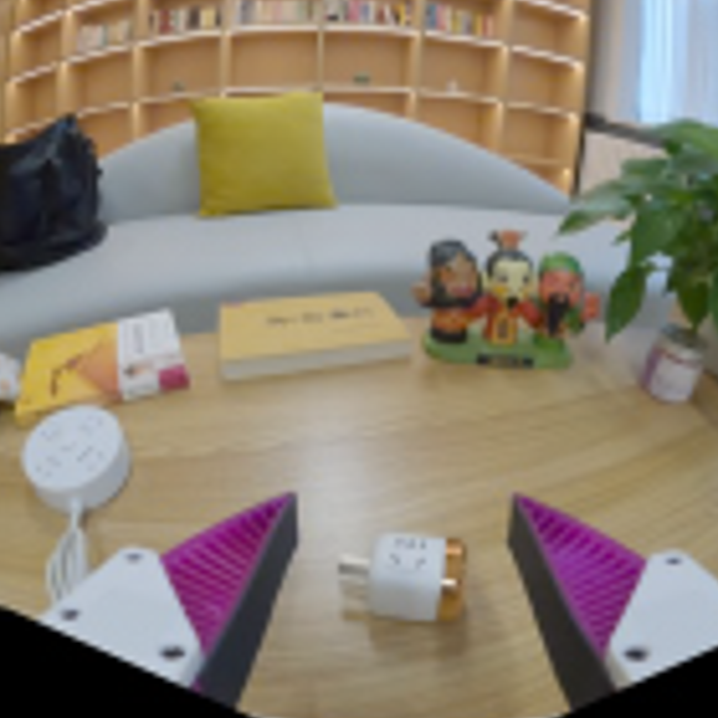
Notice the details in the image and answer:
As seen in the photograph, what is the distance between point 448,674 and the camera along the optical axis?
20.1 centimetres

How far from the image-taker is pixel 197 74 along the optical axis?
7.168 feet

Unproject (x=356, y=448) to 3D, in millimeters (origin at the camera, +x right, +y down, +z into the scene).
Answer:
(-3, 74, 365)

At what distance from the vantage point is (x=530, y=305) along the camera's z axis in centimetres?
47.1

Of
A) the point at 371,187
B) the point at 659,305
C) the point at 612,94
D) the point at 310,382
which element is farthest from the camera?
the point at 612,94

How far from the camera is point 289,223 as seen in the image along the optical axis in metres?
1.108

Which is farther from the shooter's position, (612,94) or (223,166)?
(612,94)

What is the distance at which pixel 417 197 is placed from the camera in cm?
133.9

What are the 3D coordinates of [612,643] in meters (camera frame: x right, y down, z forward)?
(0.047, 0.057, 0.063)

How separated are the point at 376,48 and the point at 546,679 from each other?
2904mm

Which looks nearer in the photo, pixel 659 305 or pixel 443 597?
pixel 443 597

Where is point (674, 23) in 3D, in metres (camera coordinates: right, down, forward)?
(1.921, -2.103, 1.632)

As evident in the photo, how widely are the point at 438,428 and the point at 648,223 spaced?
27.6 cm

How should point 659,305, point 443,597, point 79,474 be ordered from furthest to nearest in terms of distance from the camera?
point 659,305
point 79,474
point 443,597

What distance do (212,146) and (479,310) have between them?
1.006 m

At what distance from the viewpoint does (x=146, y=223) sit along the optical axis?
1.135m

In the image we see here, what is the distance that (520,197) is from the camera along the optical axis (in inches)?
53.87

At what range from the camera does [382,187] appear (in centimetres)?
131.9

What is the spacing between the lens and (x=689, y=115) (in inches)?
72.69

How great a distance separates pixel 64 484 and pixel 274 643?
0.187 meters

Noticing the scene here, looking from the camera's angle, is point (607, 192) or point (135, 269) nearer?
point (607, 192)

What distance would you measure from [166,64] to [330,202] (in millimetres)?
1940

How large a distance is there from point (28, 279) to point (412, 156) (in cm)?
116.3
